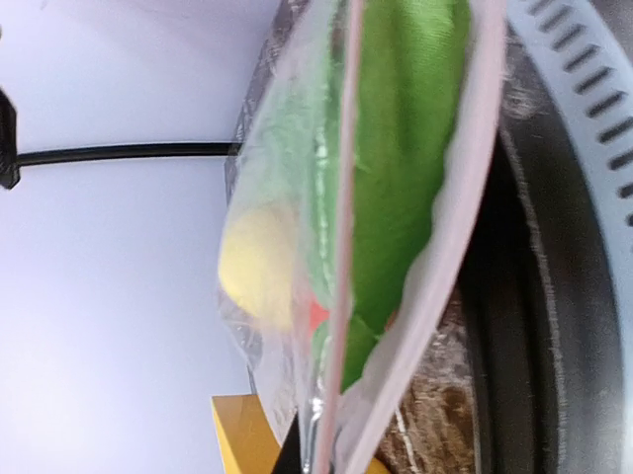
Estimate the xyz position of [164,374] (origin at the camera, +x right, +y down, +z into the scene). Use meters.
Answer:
(-0.353, 0.335, 0.739)

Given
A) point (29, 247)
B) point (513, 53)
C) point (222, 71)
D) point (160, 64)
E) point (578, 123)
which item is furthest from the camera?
point (29, 247)

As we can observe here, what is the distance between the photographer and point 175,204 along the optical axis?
0.86 meters

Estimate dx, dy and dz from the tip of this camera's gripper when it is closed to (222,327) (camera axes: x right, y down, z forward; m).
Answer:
(-0.220, 0.170, 0.726)

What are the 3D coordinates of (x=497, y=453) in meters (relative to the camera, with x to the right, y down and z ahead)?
(0.101, 0.116, 0.137)

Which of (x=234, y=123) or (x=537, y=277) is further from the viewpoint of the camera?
(x=234, y=123)

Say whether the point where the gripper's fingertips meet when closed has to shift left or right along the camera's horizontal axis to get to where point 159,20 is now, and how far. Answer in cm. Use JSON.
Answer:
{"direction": "left", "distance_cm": 26.3}

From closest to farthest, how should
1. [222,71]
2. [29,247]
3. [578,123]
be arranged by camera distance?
[578,123] < [222,71] < [29,247]

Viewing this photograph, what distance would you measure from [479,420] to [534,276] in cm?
8.9

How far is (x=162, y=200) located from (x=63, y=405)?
1.995 feet

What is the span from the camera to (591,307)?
9.8 cm

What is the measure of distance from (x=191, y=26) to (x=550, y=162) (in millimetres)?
609

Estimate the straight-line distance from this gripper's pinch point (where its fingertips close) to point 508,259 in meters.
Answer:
0.11

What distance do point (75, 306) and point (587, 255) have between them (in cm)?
93.2

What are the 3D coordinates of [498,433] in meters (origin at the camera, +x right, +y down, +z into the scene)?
(0.100, 0.102, 0.139)

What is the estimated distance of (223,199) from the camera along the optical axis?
0.91 m

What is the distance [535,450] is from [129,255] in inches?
34.70

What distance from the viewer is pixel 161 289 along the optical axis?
2.600 feet

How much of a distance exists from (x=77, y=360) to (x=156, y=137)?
2.034ft

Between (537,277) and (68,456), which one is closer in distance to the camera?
(537,277)

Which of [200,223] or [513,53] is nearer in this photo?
[513,53]

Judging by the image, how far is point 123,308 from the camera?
748mm

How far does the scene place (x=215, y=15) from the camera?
0.49 metres

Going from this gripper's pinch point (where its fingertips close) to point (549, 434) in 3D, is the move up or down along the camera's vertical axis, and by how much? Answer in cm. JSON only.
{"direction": "down", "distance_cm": 3.5}

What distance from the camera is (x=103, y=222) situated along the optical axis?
781 millimetres

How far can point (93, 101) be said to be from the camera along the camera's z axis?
2.047ft

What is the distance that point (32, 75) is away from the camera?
1.587 ft
